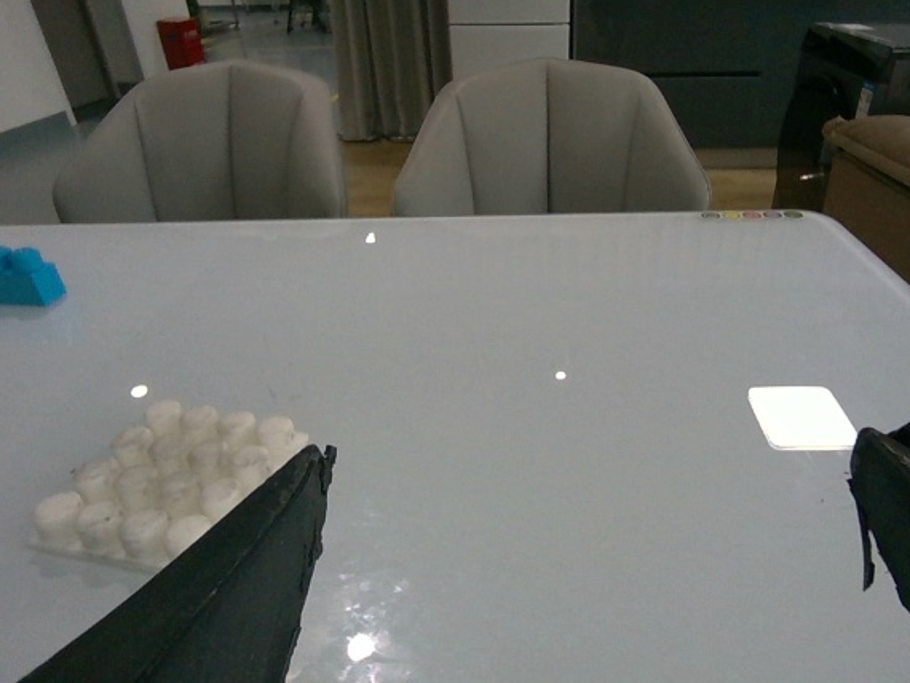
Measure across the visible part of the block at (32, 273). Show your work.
Actual span: about 6.1 cm
Edges: (32, 248), (32, 303)
Apparent span = 303 - 248 = 55 px
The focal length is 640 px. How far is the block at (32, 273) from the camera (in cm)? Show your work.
Distance from the camera = focal length * actual span / apparent span = 640 * 6.1 / 55 = 71.0 cm
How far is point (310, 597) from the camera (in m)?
0.371
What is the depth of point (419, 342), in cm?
61.8
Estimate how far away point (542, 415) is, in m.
0.517
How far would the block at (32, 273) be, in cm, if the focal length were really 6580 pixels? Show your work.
Distance from the camera = focal length * actual span / apparent span = 6580 * 6.1 / 55 = 729.8 cm
